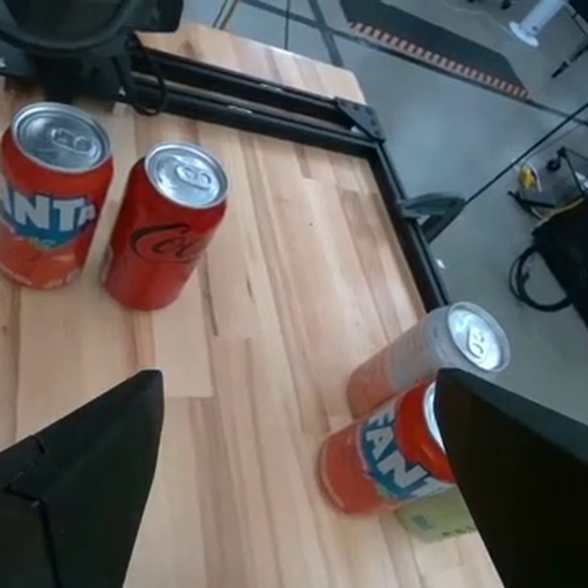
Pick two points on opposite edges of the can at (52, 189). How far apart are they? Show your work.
Actual size ≈ 12.5 cm
Opposite edges: (44, 288), (60, 104)
Size in pixels = sqrt((60 - 44)^2 + (288 - 104)^2) = 185 px
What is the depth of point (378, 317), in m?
0.516
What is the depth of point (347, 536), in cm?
38.0
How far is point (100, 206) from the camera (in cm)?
33.4
